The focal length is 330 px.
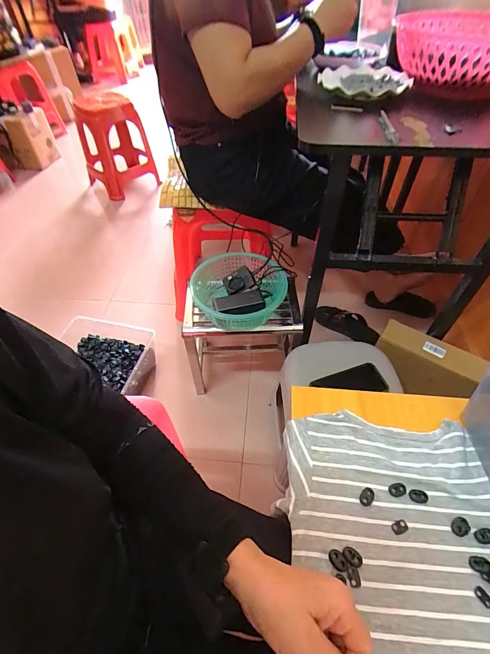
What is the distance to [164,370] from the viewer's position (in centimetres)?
124.7

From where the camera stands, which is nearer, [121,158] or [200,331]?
[200,331]

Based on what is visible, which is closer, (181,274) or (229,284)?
(229,284)

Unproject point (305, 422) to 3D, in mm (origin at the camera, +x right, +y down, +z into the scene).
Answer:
(86, 135, 466)

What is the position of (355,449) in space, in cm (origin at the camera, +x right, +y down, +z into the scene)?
(15.0, 16.6, 44.5)

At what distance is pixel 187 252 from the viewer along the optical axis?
3.718ft

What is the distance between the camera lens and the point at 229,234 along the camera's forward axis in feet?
4.719

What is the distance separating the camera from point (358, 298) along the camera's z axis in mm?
1382

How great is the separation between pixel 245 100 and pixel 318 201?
0.296 meters

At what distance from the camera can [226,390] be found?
1104 mm

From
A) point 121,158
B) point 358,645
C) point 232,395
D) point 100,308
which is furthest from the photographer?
point 121,158

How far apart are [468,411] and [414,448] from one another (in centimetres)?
11.4

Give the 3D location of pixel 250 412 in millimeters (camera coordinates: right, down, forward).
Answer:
(16, 272, 1047)

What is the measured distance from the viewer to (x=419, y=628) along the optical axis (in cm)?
32.9

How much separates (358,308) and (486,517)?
107.8 centimetres

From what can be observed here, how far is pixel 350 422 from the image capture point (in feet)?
1.532

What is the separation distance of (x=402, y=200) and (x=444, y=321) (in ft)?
2.846

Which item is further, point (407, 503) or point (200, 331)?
point (200, 331)

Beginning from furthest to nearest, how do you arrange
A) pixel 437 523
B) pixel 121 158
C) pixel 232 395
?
pixel 121 158 > pixel 232 395 > pixel 437 523

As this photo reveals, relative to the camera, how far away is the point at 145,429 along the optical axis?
0.360 m

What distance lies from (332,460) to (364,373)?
37.4 centimetres

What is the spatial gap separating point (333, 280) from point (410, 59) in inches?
30.83

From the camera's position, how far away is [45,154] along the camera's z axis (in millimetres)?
2249
